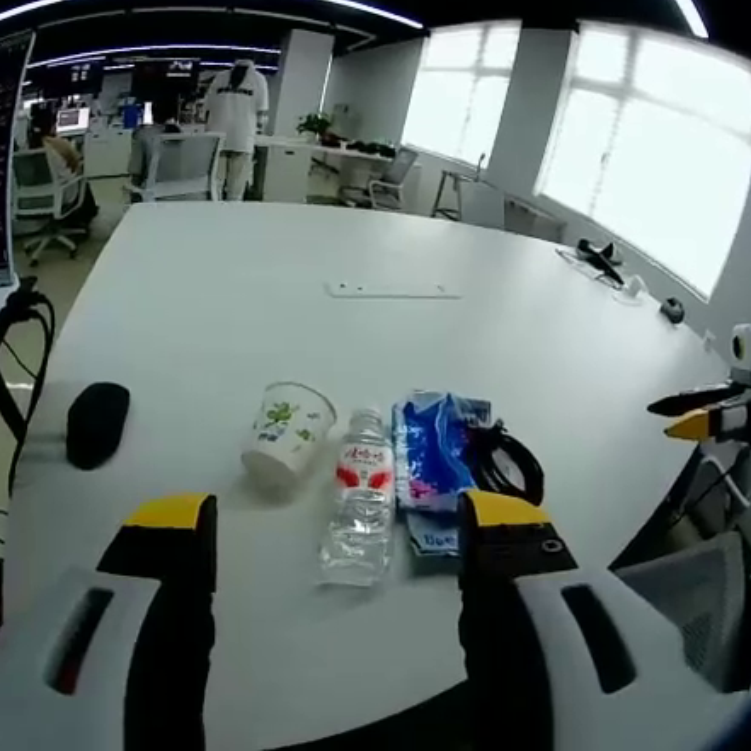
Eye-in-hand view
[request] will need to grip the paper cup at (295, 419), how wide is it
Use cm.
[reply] 5.9 centimeters.
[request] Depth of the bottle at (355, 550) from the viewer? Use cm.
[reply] 25.8 centimeters.
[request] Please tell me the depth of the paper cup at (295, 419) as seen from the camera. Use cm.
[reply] 30.3 centimeters.
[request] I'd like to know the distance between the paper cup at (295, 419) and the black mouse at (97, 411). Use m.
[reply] 0.203 meters.
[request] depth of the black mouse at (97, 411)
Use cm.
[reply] 29.6 centimeters.
